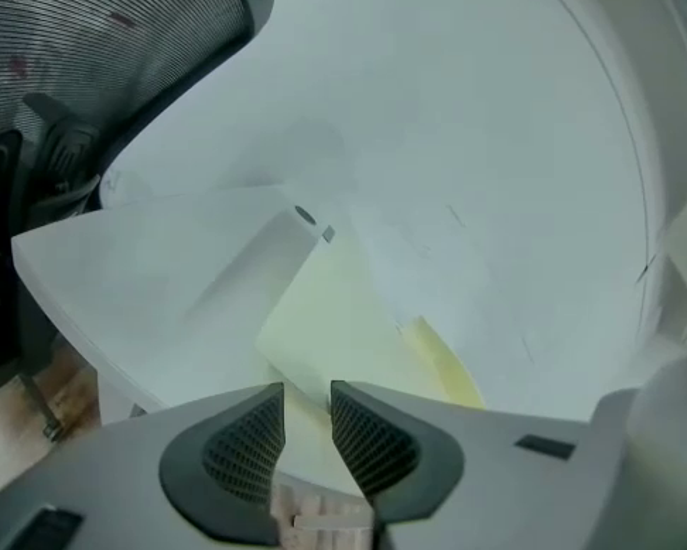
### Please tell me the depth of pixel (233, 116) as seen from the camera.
approx. 18.9 in

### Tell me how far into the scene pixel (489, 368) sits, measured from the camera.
approx. 35.6 in

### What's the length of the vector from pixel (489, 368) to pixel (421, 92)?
approx. 44.7 in

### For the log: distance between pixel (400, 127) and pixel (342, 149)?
approx. 6.8 in

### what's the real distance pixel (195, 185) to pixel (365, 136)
approx. 20.9 in

